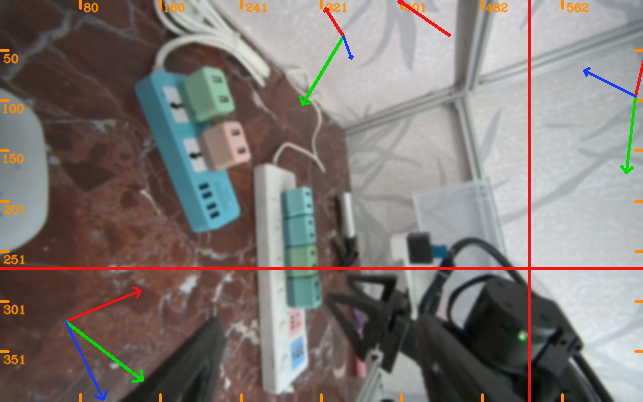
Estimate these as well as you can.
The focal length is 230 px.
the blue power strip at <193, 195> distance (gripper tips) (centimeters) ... 21
